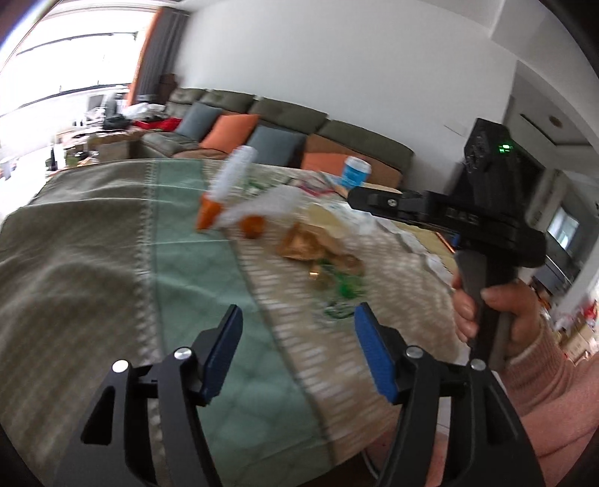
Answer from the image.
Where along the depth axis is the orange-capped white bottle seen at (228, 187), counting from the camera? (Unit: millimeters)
About 233 millimeters from the camera.
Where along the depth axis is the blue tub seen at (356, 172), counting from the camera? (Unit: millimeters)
About 489 millimeters from the camera.
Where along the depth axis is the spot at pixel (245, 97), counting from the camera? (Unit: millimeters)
About 1781 millimeters from the camera.
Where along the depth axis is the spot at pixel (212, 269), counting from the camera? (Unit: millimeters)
About 187 millimeters from the camera.
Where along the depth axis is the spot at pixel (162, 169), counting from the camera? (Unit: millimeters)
About 305 millimeters from the camera.
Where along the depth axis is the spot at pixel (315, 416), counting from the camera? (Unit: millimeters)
About 114 millimeters from the camera.
